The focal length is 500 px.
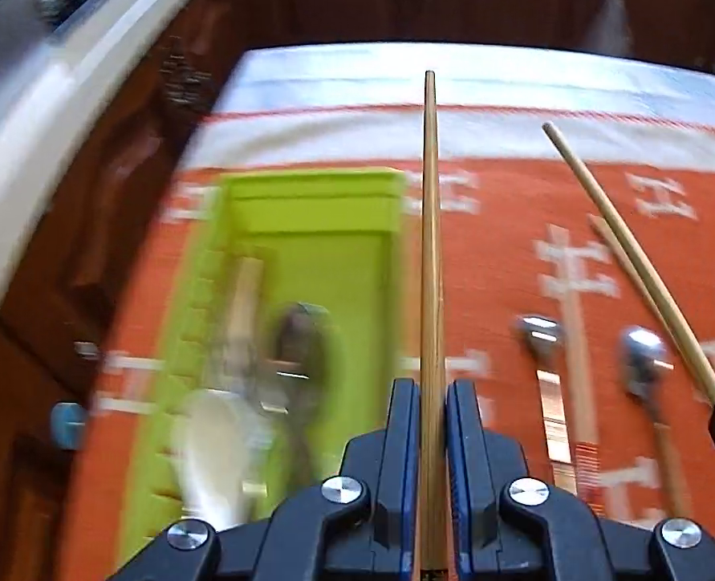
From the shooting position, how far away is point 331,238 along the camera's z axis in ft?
1.038

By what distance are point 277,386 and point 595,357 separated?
17.3cm

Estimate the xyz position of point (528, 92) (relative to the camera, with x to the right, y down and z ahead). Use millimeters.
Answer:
(157, -186, 417)

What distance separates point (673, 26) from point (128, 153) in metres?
1.079

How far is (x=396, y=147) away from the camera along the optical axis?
14.60 inches

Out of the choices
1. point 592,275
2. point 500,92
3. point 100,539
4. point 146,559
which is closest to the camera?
point 146,559

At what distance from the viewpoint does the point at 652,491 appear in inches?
7.96

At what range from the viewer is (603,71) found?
447 millimetres

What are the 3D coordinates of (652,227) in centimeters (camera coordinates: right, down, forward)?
(20.8, -4.4, 30.4)

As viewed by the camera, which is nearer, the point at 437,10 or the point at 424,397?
the point at 424,397

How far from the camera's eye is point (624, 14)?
797 millimetres

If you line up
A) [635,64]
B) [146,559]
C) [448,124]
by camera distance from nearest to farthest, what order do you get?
[146,559], [448,124], [635,64]

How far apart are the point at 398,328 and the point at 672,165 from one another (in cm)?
28.1

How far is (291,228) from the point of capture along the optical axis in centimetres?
31.9

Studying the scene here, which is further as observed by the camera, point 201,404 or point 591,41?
point 591,41

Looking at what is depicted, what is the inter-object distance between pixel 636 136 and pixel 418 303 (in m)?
0.264

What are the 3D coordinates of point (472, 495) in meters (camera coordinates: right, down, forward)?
(0.020, 0.038, 0.083)

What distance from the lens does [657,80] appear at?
0.437 m

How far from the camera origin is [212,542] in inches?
2.91

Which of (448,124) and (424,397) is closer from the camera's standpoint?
(424,397)

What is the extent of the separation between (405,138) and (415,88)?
0.084 meters

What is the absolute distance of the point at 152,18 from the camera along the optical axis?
1.365 ft

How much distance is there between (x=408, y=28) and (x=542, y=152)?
662 millimetres
